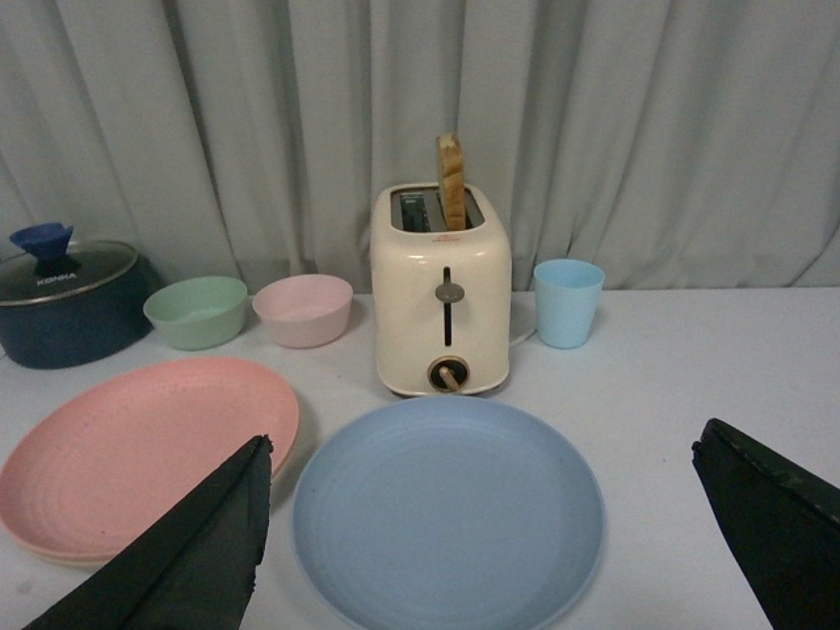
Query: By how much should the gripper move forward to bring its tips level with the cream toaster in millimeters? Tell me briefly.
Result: 329 mm from the fingertips.
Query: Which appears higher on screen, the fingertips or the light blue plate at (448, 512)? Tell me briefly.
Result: In the image, the fingertips appear higher than the light blue plate at (448, 512).
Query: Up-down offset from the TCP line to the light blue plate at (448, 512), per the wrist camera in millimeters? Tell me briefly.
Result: 257 mm down relative to the gripper axis.
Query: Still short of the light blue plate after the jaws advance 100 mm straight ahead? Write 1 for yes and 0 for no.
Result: 1
